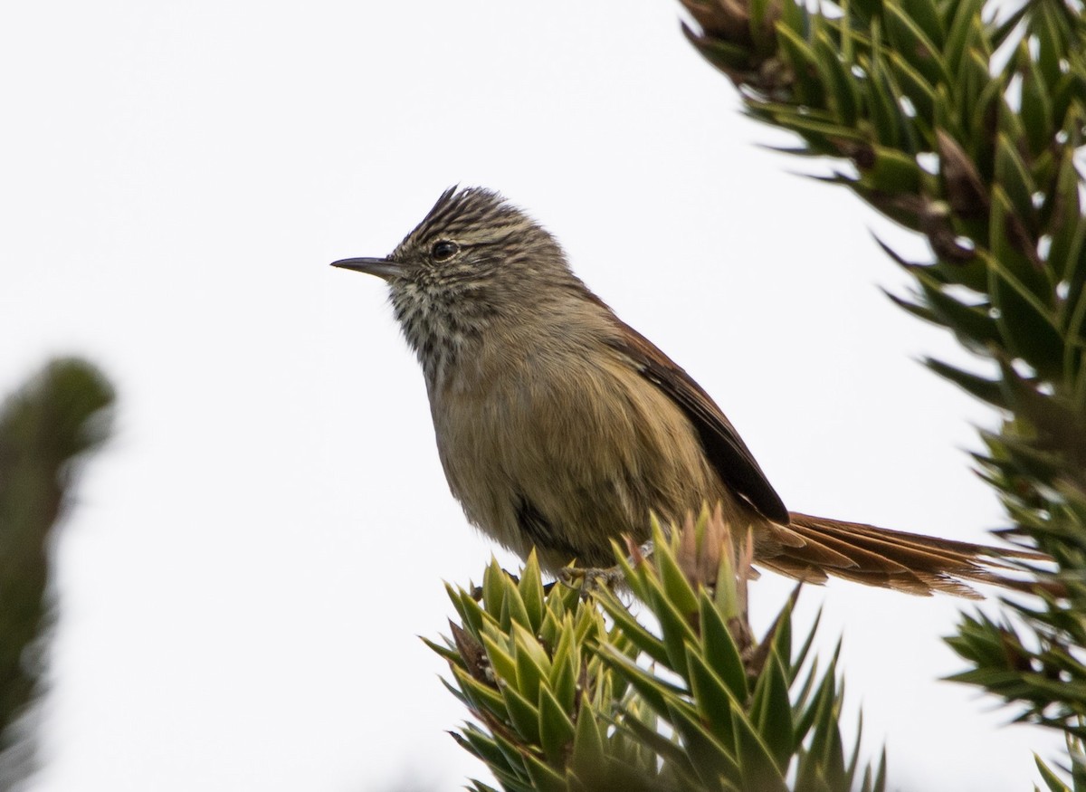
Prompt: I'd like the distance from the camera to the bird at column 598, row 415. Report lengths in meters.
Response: around 0.267 m

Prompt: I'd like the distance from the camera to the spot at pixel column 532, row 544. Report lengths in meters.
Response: around 0.268 m

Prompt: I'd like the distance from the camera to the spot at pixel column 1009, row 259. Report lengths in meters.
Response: around 0.147 m

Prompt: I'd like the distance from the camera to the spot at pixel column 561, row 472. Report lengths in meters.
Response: around 0.262 m

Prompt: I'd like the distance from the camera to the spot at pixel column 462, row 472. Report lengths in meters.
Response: around 0.270 m

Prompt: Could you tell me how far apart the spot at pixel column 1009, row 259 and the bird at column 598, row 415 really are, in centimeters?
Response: around 12.6 cm

